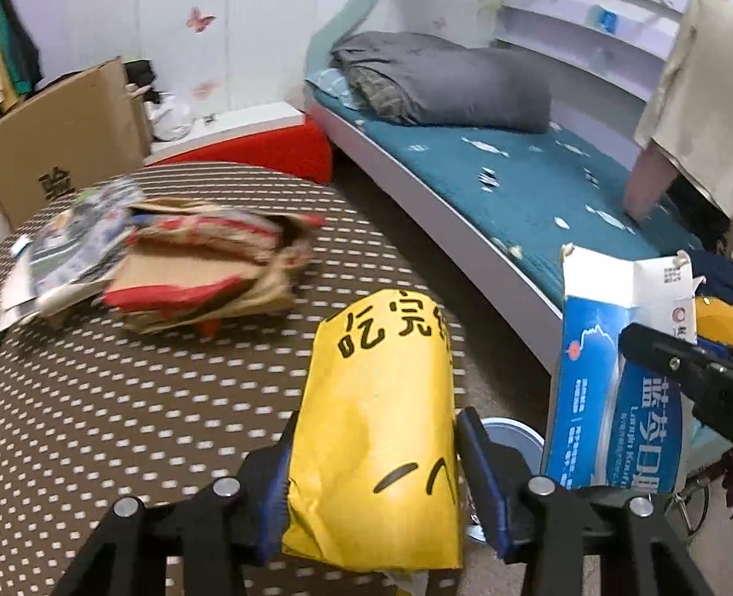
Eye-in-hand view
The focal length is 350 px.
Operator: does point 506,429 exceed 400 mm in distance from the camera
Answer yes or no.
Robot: yes
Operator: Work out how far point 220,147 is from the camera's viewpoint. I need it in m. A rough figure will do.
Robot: 1.20 m
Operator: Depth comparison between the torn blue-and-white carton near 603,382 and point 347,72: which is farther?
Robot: point 347,72
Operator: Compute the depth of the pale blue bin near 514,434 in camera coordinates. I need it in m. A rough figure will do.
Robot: 0.61 m
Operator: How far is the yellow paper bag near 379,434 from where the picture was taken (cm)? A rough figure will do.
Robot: 9 cm
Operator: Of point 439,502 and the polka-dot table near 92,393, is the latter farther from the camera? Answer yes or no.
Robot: yes
